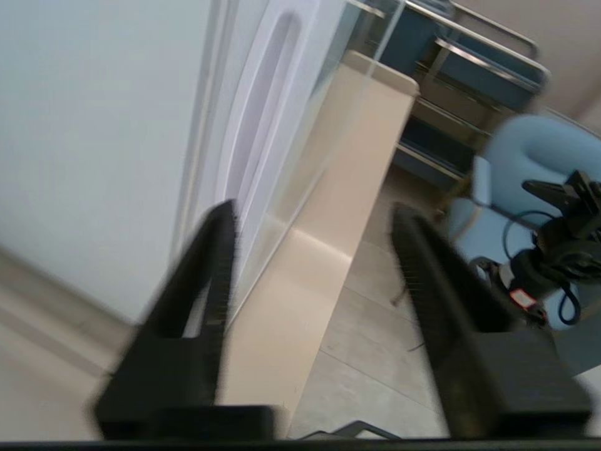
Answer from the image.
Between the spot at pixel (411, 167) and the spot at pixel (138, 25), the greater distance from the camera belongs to the spot at pixel (411, 167).
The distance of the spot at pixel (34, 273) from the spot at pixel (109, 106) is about 23.0 centimeters.
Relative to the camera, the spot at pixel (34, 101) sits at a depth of 22.6 centimeters.
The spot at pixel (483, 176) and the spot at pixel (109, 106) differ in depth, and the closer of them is the spot at pixel (109, 106).
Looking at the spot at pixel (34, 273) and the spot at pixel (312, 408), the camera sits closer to the spot at pixel (34, 273).
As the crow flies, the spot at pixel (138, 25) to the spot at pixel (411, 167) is 241.8 centimeters.
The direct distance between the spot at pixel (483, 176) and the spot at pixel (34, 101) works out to 191.2 centimeters.
